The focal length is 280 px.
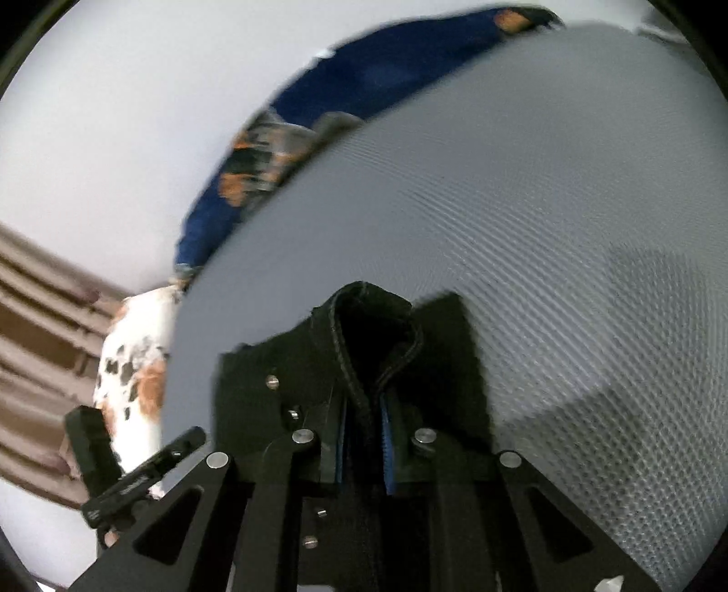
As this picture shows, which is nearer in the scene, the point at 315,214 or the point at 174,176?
the point at 315,214

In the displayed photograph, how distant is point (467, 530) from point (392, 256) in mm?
188

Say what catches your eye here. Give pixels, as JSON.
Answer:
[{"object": "black pants", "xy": [364, 319]}]

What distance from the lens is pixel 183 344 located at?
0.54 metres

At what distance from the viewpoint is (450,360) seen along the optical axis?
14.8 centimetres

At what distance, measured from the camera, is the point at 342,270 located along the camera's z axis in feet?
0.79

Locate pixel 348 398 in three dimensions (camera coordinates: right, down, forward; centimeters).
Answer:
(-0.5, 3.2, 9.7)

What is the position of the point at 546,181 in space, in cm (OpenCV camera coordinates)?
(12.1, -8.3, 14.1)

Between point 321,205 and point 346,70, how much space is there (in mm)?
209

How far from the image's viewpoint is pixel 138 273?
776 mm

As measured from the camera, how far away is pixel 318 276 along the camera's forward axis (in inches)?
10.38

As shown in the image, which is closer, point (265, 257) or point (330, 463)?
point (330, 463)

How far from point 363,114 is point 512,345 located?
362mm

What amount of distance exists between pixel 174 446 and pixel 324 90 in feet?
1.51

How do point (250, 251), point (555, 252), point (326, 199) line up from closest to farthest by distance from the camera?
point (555, 252)
point (326, 199)
point (250, 251)

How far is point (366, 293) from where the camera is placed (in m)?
0.11

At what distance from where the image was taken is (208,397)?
1.169 ft

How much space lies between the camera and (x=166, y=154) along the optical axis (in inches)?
16.96
